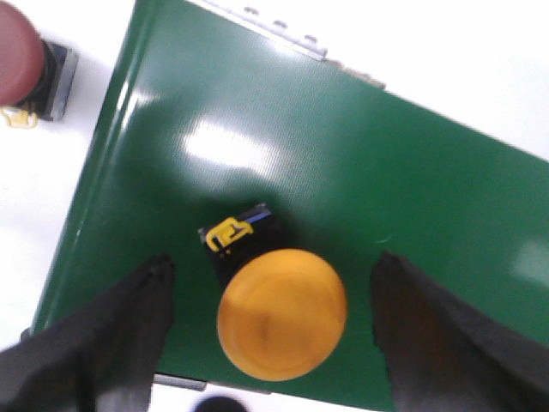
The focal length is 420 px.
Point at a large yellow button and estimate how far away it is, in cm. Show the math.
Pixel: (283, 306)
Opposite edges: (233, 363), (330, 266)
Size in the image = sqrt((330 - 233)^2 + (363 - 266)^2) = 137 px
Actual size: about 4.5 cm
Depth = focal length * actual size / size in the image = 420 * 4.5 / 137 = 13.8 cm
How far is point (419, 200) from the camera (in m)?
0.204
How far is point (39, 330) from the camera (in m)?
0.173
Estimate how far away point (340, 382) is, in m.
0.208
